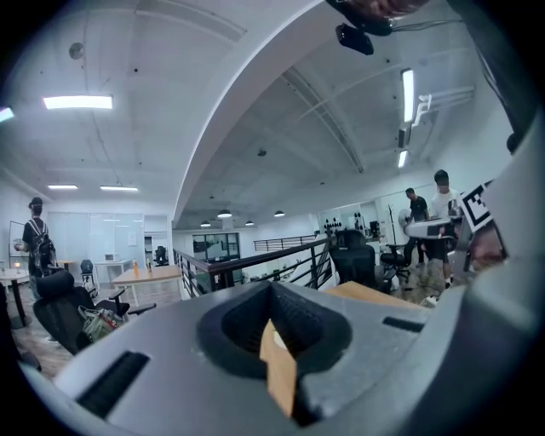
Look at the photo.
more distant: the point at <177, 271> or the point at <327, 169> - the point at <327, 169>
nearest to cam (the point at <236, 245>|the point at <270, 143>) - the point at <270, 143>
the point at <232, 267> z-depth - 1.0 metres
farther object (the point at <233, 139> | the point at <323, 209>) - the point at <323, 209>
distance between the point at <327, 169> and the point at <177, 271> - 5.6 metres
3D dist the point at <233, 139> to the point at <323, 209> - 4.6 metres
